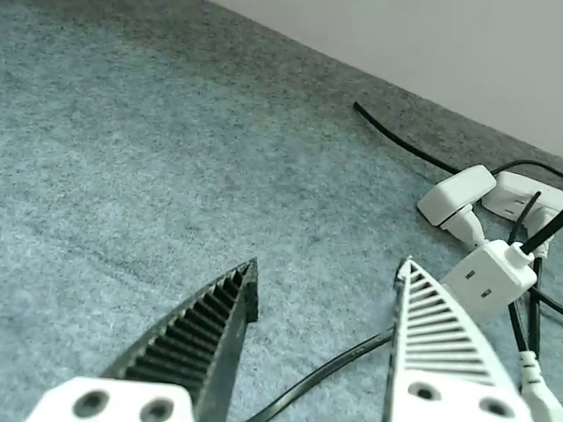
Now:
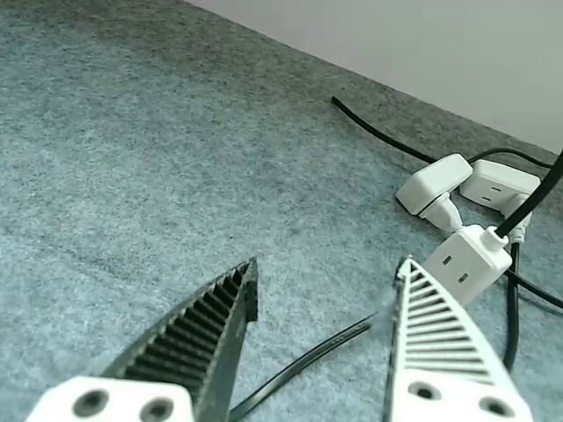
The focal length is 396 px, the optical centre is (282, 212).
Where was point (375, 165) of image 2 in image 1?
[396, 174]
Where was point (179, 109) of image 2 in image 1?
[202, 112]
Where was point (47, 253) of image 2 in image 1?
[75, 254]
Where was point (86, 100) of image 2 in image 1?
[113, 101]
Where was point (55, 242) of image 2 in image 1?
[83, 243]
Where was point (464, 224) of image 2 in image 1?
[486, 237]
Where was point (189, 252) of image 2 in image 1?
[212, 258]
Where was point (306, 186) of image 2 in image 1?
[327, 193]
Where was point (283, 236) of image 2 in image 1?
[304, 244]
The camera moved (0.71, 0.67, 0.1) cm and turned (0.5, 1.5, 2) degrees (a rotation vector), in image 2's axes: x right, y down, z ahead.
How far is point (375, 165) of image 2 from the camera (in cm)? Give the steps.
Same point in image 1: (396, 174)
Lens distortion: small
Without the rotation = (396, 174) rotated by (-0.5, -1.5, -2) degrees = (383, 174)
Disparity in y = 174 - 165 = 9 px, too small to triangulate
Depth by eye ≈ 31.3 cm
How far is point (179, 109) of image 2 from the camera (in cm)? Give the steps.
Same point in image 1: (202, 112)
Lens distortion: small
Without the rotation = (202, 112) rotated by (-0.5, -1.5, -2) degrees = (188, 118)
Disparity in x = 188 - 179 = 9 px, too small to triangulate
Depth by eye ≈ 29.9 cm
